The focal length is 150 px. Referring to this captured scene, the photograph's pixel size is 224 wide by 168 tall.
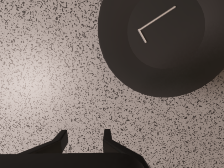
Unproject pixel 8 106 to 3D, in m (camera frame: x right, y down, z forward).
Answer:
(-0.181, 0.040, 0.258)

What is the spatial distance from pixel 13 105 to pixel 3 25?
5.14 inches

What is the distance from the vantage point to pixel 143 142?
0.869 feet

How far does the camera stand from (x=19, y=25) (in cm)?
22.7

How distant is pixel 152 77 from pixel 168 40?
61 millimetres

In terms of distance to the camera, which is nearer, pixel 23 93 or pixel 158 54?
pixel 158 54

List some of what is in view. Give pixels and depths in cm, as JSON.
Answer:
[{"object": "hex key", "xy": [152, 21], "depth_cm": 21.3}, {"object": "plate", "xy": [169, 46], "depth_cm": 22.3}]

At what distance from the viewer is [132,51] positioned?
226mm

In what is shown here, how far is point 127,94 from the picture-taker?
0.806 feet

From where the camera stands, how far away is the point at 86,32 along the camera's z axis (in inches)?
8.90

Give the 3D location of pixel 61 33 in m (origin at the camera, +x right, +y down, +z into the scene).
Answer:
(-0.079, -0.078, 0.228)

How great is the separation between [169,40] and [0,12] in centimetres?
26.1

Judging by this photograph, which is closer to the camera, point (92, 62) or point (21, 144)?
point (92, 62)

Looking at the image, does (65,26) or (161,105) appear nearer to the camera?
(65,26)

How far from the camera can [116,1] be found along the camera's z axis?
203 mm

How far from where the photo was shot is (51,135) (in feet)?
0.876

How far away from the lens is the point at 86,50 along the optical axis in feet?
0.761
